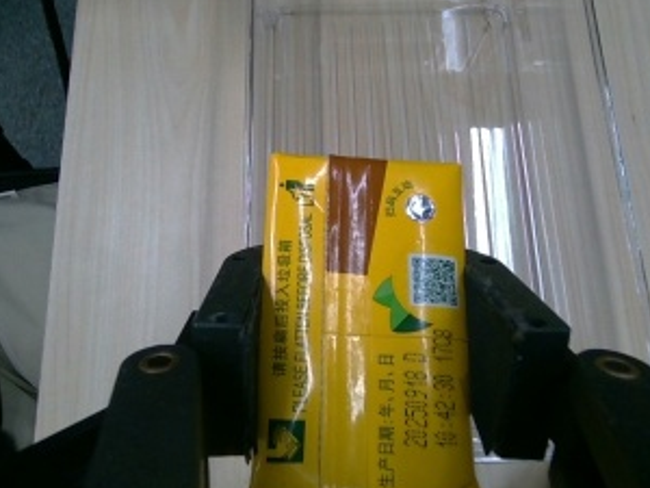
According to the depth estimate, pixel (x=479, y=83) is twenty-nine centimetres from the camera.
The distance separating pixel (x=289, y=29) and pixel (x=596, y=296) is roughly twenty-four centimetres.
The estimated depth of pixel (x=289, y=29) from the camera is thirty centimetres.
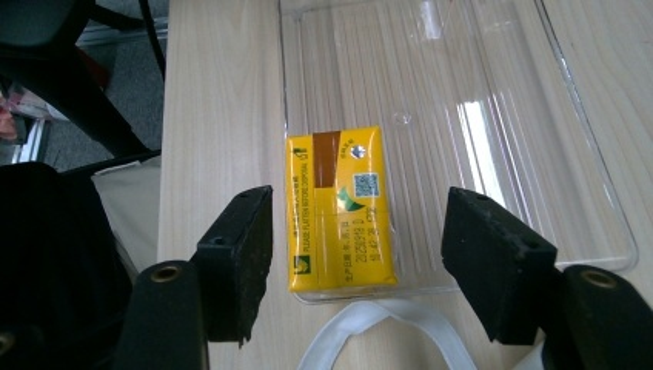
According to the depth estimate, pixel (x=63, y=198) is thirty-five centimetres from the camera.
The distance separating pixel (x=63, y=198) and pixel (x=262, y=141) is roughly twenty-five centimetres.
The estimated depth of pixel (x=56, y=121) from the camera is one hundred ten centimetres.
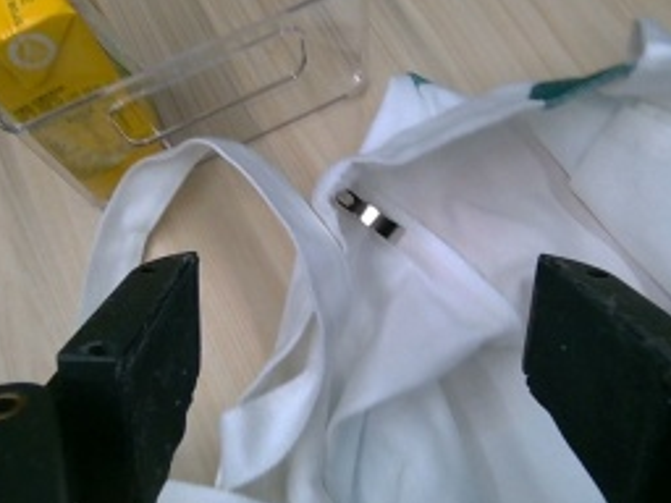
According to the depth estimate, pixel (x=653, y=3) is thirty centimetres from the camera.
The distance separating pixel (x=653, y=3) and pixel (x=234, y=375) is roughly twenty-eight centimetres.
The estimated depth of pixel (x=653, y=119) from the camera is twenty-three centimetres.
